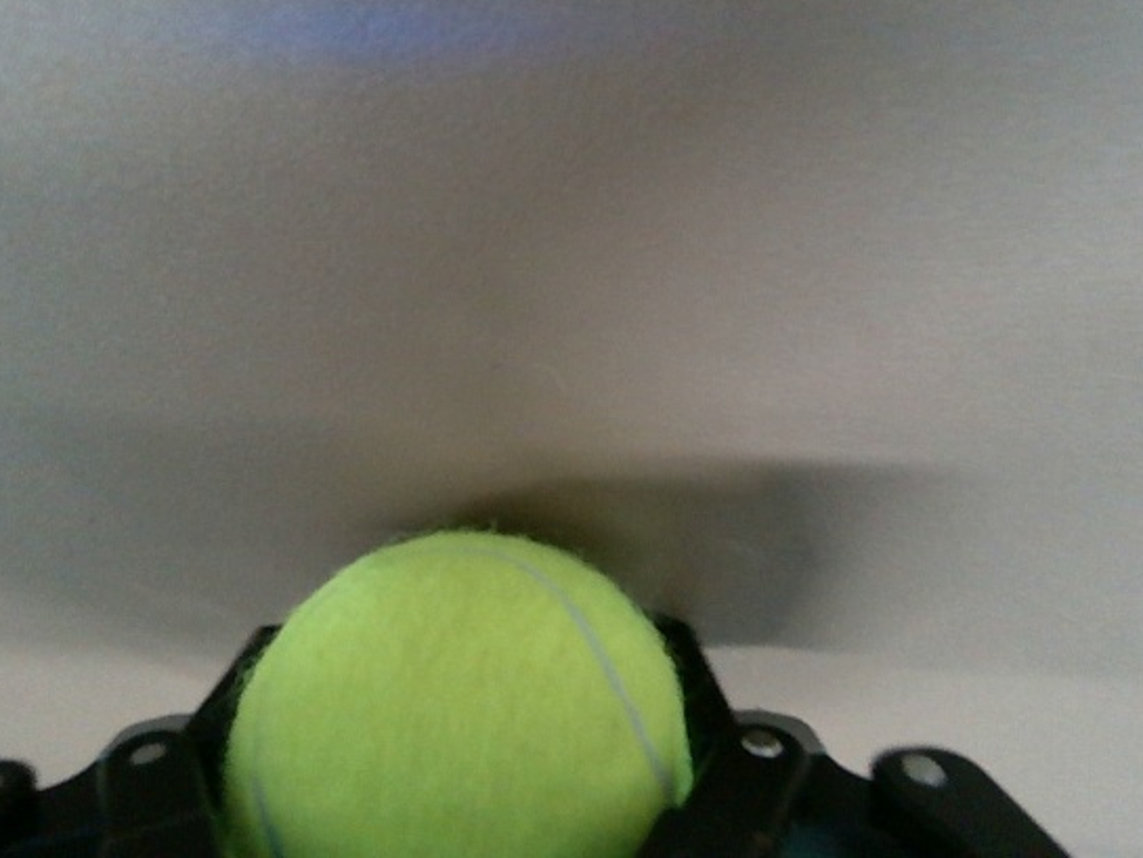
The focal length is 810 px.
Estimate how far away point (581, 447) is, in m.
0.117
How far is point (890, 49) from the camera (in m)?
0.078
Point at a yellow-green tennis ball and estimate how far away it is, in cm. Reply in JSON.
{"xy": [470, 699], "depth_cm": 10.0}
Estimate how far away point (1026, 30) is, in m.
0.076
